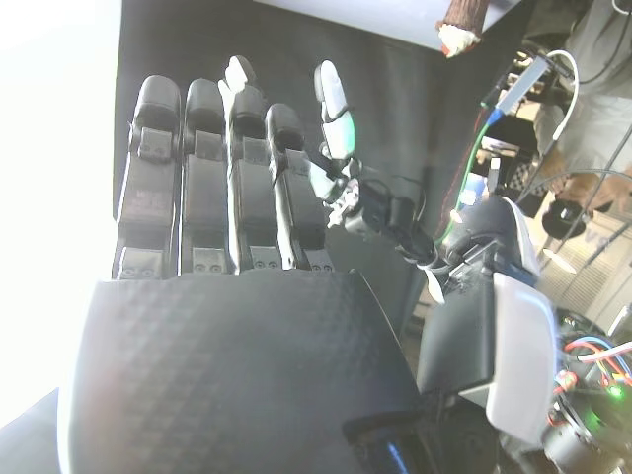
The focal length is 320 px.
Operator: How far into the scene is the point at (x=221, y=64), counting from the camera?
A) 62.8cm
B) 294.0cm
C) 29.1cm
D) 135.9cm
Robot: A
